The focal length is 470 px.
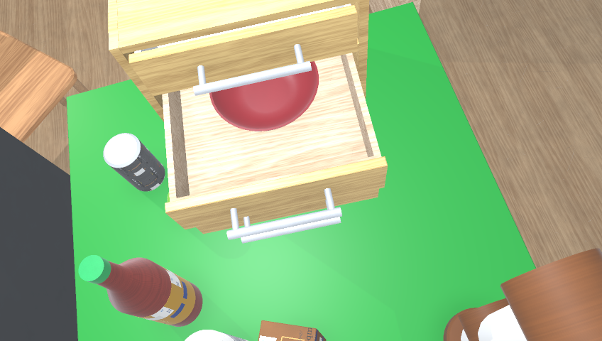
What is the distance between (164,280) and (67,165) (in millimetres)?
1502

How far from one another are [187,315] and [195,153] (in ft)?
0.950

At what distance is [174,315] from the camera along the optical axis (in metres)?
0.710

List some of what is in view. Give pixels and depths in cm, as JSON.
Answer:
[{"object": "bottle", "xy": [145, 289], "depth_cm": 61.0}, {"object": "can", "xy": [133, 162], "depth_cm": 79.5}]

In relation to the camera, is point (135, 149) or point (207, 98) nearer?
point (207, 98)

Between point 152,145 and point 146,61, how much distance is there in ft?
1.479

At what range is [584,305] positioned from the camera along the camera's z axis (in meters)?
0.310

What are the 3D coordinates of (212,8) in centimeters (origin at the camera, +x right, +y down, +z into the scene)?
(-9.6, -17.5, 51.0)

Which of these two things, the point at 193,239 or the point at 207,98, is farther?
the point at 193,239

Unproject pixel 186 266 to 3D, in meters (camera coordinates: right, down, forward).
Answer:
(-0.204, 0.169, 0.833)

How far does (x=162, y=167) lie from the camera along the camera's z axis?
897 millimetres

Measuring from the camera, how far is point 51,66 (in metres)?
1.545

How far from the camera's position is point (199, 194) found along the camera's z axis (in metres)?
0.542

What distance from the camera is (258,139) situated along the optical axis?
24.54 inches

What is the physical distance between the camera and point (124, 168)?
797 millimetres

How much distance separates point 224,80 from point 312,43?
0.357 feet

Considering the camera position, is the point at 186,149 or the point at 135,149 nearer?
the point at 186,149

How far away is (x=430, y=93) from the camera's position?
91.8cm
